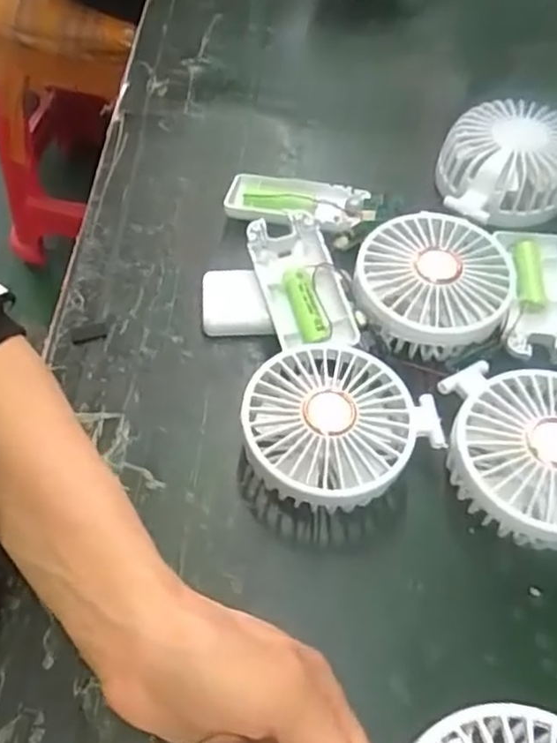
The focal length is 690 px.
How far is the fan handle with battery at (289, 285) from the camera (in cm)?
40.9
